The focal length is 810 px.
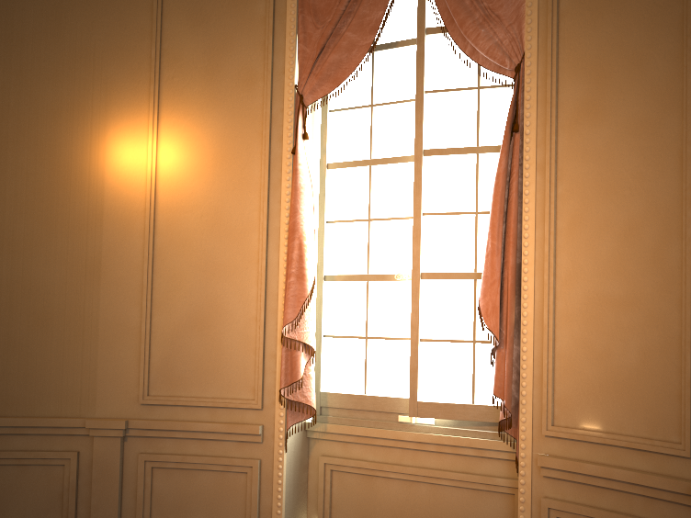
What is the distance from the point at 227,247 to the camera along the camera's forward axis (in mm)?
4455

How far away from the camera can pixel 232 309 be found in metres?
4.42

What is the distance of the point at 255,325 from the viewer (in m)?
4.37

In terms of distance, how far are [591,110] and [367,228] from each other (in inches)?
56.5

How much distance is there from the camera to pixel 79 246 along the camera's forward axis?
459 cm

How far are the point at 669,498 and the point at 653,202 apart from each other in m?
1.13

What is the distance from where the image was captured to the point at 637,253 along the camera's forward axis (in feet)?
10.4

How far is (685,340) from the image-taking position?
2.93 metres

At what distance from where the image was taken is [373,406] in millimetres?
4260

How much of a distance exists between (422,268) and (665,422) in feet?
4.81

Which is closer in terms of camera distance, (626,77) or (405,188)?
(626,77)

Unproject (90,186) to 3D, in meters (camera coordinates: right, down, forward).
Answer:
(-1.40, -0.39, 4.61)

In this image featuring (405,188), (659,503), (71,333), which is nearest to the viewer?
(659,503)

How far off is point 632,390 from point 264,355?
197 cm

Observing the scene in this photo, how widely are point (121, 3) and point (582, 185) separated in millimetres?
2811

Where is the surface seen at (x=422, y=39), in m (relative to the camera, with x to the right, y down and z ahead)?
(0.39, -1.11, 4.14)

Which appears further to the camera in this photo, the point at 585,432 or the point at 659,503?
the point at 585,432

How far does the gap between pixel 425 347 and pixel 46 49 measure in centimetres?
268

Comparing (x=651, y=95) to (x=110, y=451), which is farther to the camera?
(x=110, y=451)

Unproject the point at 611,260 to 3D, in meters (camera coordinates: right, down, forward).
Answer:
(1.08, 0.00, 3.26)

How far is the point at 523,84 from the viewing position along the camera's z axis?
3.70 metres

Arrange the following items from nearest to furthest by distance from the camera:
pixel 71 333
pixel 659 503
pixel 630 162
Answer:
pixel 659 503
pixel 630 162
pixel 71 333

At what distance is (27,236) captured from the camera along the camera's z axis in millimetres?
4593
